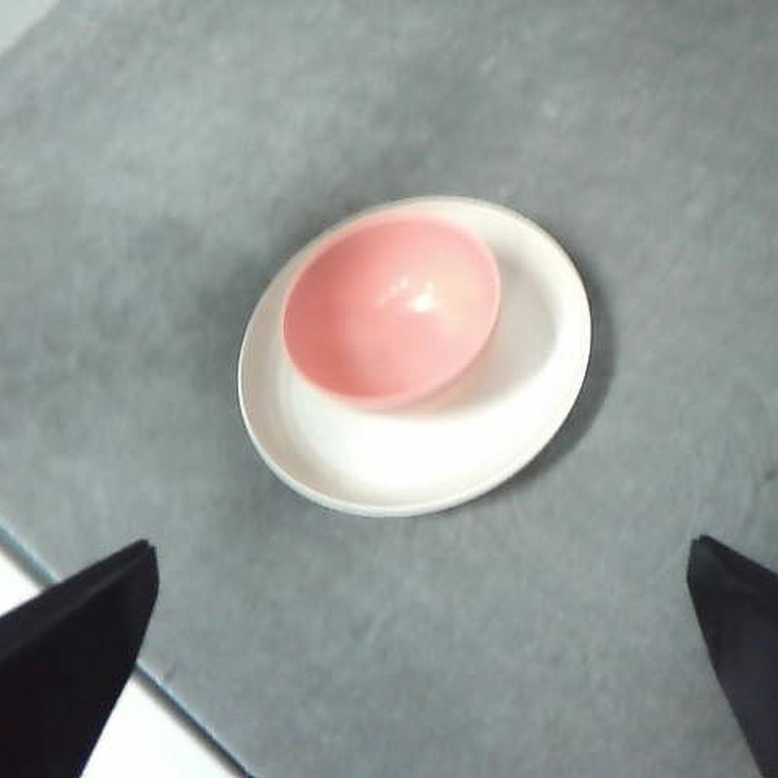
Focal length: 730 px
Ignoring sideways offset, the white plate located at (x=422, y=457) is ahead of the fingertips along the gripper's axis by 0.249 metres.
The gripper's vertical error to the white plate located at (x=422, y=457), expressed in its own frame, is 0.106 metres down.
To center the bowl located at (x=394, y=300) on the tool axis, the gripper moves 0.017 metres to the left and 0.037 metres down.
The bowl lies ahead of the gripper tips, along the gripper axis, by 0.318 metres.
